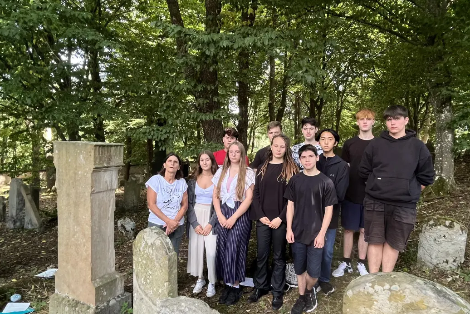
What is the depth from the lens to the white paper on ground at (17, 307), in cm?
363.2
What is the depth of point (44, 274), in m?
4.438
